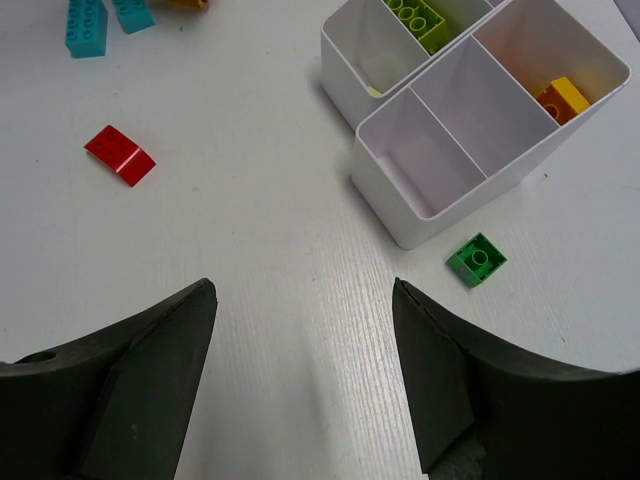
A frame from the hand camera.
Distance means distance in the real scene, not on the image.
The point at (353, 294) lies at a distance from the point at (214, 427) of about 15.0 centimetres.
Taking the point at (353, 294) as the reference, the point at (55, 58) is farther away by 8.0 centimetres.
Seen from the camera, the point at (620, 210) lies at a depth of 35.9 centimetres.
The point at (108, 249) appears at a camera distance of 34.2 centimetres.
The straight-line distance between the point at (51, 277) and the point at (55, 58) is 24.5 centimetres.
The point at (51, 277) lies at roughly 33.3 centimetres from the camera.
The camera is separated from the point at (214, 427) by 29.6 centimetres.
The depth of the point at (118, 168) is 34.8 centimetres.
